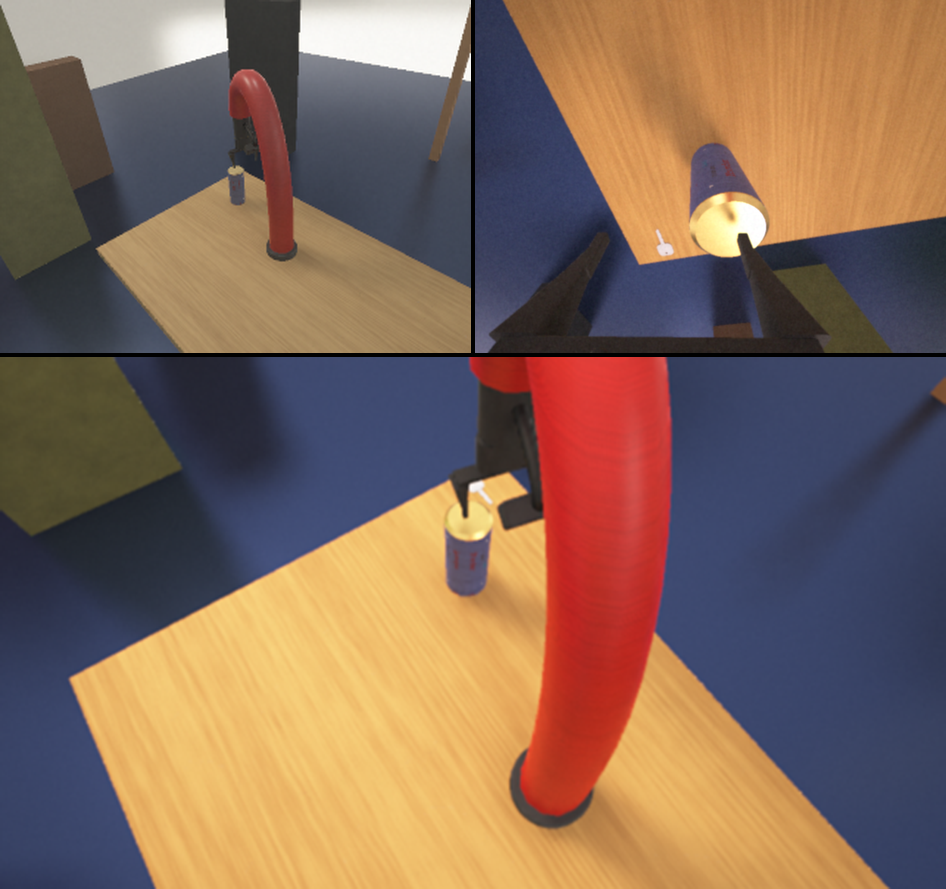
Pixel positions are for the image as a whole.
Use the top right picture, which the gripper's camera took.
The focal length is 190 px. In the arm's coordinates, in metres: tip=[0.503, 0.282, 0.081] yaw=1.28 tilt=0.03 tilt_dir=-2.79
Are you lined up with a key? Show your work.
Key: pixel (664, 246)
Where the gripper would land: (683, 161)
Offset right in the image ≈ -0.032 m
Offset up in the image ≈ -0.139 m
Image right, in the arm's axes = (cos(yaw), sin(yaw)) = (cos(1.28), sin(1.28)) = (0.287, 0.958)
Image up, in the arm's axes = (-sin(yaw), cos(yaw)) = (-0.958, 0.287)
Move = offset right * image right + offset up * image up = -0.032 * (0.287, 0.958) + (-0.139) * (-0.958, 0.287) = (0.124, -0.071) m
Goal = tip + move = (0.503, 0.282) + (0.124, -0.071) = (0.627, 0.211) m
Distance to move = sqrt(0.124^2 + (-0.071)^2) = 0.143 m
Lined up (within 0.02 m)? 0.143 >= 0.02, so no
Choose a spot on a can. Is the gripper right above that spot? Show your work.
Can: pixel (723, 203)
Where the gripper would land: (683, 161)
Offset right in the image ≈ 0.029 m
Offset up in the image ≈ 0.017 m (measured in the arm's xy plane; from this camera angle, the point appears below the landing spot)
Image right, in the arm's axes = (cos(yaw), sin(yaw)) = (cos(1.28), sin(1.28)) = (0.287, 0.958)
Image up, in the arm's axes = (-sin(yaw), cos(yaw)) = (-0.958, 0.287)
Move = offset right * image right + offset up * image up = 0.029 * (0.287, 0.958) + 0.017 * (-0.958, 0.287) = (-0.008, 0.033) m
Goal = tip + move = (0.503, 0.282) + (-0.008, 0.033) = (0.495, 0.315) m
Distance to move = sqrt((-0.008)^2 + 0.033^2) = 0.034 m
Lined up (within 0.02 m)? 0.034 >= 0.02, so no
